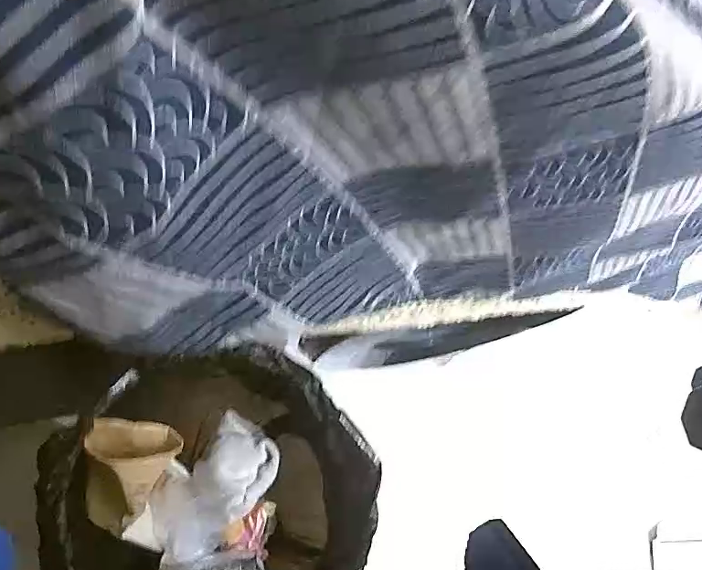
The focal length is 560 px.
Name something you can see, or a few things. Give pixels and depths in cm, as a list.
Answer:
- paper cup (136,459): 36.2 cm
- blue patterned tablecloth (287,108): 18.0 cm

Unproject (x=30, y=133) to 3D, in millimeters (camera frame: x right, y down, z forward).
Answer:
(-77, -41, 121)

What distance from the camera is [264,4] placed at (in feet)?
0.418

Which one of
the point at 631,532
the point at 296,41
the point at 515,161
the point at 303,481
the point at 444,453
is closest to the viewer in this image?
the point at 296,41

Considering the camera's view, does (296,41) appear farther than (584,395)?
No

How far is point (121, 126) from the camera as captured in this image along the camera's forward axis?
136 millimetres

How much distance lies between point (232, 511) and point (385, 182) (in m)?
0.308

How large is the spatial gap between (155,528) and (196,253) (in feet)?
0.875

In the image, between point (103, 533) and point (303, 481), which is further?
point (303, 481)

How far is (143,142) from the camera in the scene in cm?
14.7

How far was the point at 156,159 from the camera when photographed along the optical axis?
15.7 centimetres

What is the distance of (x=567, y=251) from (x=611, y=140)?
0.152 m

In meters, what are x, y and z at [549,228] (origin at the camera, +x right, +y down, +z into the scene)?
(0.122, -0.037, 0.329)

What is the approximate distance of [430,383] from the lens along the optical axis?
1132 mm

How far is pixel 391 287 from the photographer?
1.292 ft

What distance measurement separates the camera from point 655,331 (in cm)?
158.8

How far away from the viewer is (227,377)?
0.417m

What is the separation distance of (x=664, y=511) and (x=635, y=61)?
5.336ft
